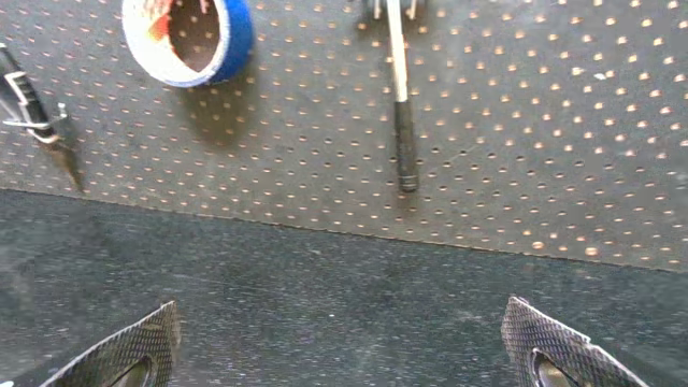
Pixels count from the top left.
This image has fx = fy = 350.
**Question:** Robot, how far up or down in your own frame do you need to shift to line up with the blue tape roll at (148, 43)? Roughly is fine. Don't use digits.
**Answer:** Up: two inches.

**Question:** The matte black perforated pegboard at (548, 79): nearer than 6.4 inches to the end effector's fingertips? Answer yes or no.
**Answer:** No.

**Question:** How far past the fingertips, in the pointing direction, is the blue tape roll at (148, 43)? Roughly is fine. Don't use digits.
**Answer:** Ten inches.

